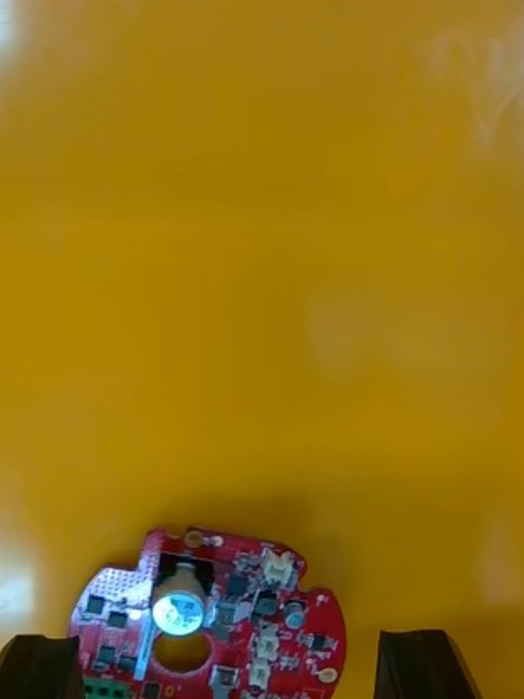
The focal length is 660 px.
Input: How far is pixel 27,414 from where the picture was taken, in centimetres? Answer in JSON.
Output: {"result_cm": 18.6}
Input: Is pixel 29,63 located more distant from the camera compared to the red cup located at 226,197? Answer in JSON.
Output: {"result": null}
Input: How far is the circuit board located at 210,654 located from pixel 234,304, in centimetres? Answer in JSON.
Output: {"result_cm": 11.5}
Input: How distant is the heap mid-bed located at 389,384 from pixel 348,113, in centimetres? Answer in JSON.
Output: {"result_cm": null}
